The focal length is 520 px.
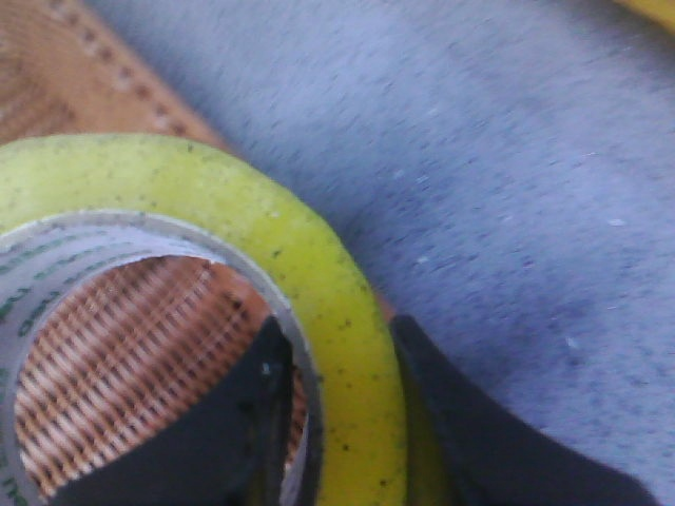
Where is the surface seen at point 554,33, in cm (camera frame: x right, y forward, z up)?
(11.1, 27.0, 10.2)

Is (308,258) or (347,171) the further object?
(347,171)

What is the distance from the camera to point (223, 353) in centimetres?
22.4

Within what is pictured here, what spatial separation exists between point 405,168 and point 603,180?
0.304 feet

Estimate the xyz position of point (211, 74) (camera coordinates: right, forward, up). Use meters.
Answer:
(-0.067, 0.277, 0.084)

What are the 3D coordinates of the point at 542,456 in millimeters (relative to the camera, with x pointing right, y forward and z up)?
(23, 60, -26)

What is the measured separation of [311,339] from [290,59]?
0.706ft

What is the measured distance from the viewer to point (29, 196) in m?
0.092

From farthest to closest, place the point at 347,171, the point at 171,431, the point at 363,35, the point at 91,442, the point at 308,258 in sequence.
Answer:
the point at 363,35
the point at 347,171
the point at 91,442
the point at 308,258
the point at 171,431

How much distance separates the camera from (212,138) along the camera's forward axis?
0.193 m

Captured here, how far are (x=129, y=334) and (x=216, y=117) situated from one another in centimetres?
11.5

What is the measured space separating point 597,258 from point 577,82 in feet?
0.294

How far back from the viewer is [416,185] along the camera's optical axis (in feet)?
0.829

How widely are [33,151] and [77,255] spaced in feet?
0.098

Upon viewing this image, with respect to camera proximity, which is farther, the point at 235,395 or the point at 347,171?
the point at 347,171

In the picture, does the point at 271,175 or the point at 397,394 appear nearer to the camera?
the point at 397,394

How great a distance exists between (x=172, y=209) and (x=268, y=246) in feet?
0.060

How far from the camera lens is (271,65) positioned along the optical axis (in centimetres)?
27.6

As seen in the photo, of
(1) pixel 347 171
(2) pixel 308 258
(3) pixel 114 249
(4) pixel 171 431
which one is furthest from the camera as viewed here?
(1) pixel 347 171

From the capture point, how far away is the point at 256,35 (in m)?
0.282

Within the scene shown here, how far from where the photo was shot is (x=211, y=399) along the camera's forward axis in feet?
0.248

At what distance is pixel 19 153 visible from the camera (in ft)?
0.305

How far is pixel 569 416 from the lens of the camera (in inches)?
8.70
